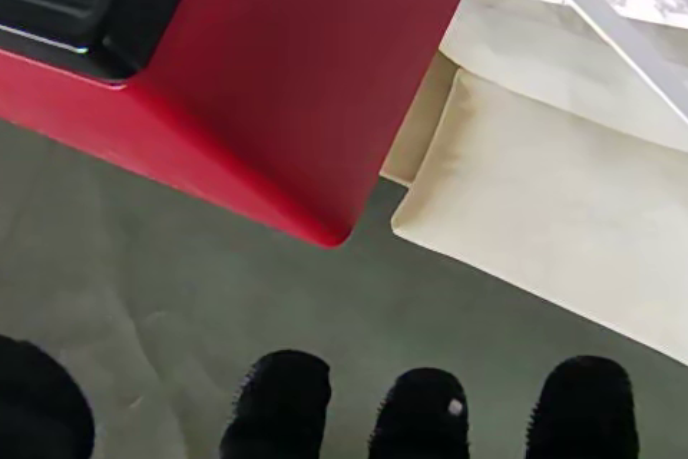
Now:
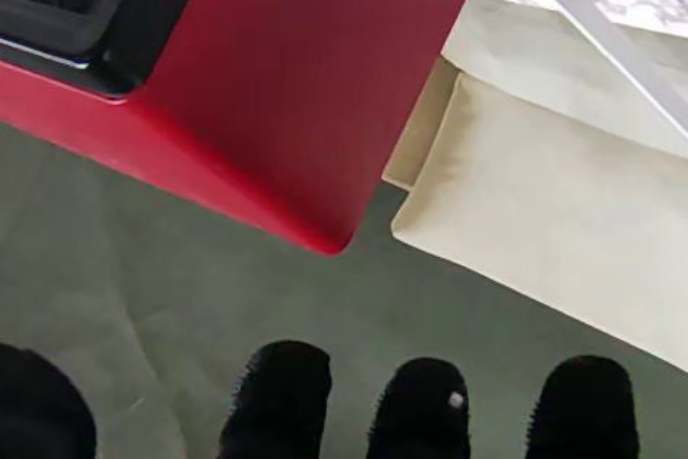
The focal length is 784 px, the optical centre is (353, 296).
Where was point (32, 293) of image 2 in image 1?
[31, 292]
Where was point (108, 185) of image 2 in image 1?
[107, 184]
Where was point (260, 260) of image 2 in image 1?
[259, 257]
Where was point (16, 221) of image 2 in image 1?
[15, 221]
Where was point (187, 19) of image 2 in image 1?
[186, 4]
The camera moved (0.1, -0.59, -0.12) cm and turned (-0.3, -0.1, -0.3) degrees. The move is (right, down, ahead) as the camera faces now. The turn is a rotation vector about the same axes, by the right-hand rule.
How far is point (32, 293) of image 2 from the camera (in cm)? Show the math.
In image 1: (31, 292)
Lens distortion: small
Corrected for the turn = (31, 292) rotated by (0.3, 0.1, 0.3) degrees = (33, 286)
Disparity in y = 286 - 293 = -7 px, too small to triangulate
Depth ≈ 74.7 cm
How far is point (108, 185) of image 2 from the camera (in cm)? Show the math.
In image 1: (107, 184)
Lens distortion: small
Corrected for the turn = (107, 184) rotated by (0.3, 0.1, 0.3) degrees = (109, 179)
Disparity in y = 179 - 185 = -6 px, too small to triangulate
Depth ≈ 74.9 cm
